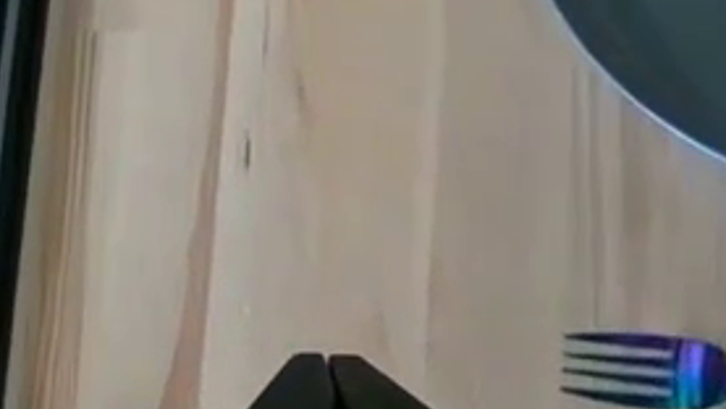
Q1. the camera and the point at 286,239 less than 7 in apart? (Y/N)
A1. N

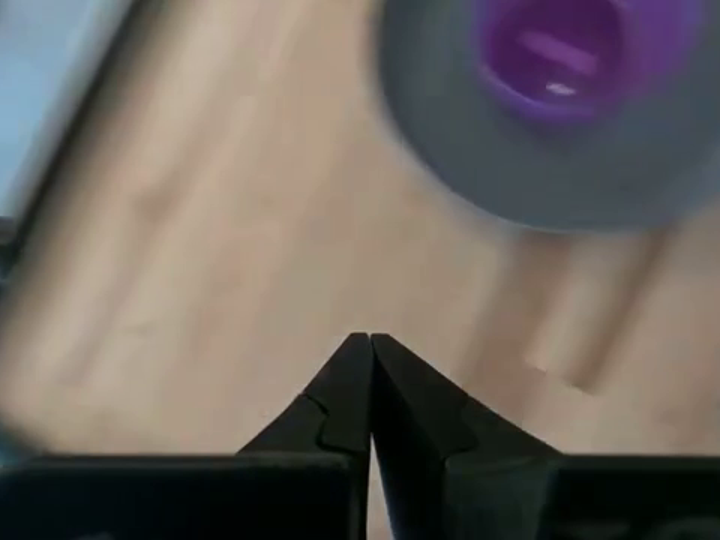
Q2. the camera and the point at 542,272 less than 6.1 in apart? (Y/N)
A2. N

